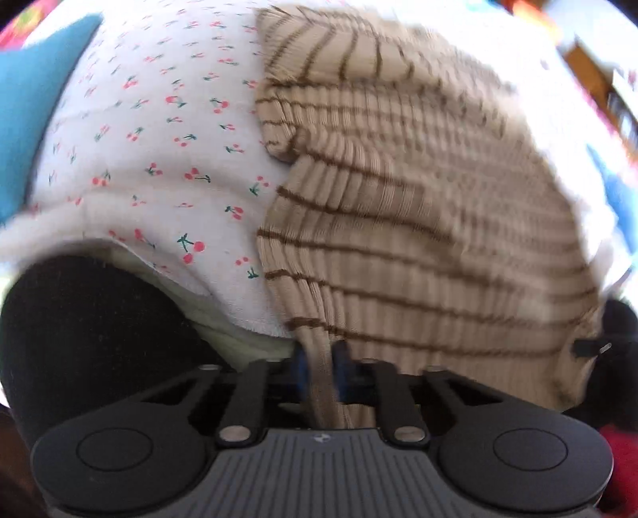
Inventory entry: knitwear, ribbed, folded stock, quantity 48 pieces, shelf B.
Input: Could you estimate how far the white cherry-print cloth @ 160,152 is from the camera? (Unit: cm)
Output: 16.5 cm
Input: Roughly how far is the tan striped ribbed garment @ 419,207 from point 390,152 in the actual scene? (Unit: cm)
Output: 6.4 cm
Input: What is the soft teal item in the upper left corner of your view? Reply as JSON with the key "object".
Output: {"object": "pillow"}
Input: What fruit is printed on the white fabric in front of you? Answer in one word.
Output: Cherries
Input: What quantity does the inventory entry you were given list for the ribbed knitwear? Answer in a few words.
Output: 48 pieces
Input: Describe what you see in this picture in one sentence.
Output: A black gripper is at a tan ribbed knit item with brown lines, which lies on white fabric with a small red and green print, near a teal pillow.
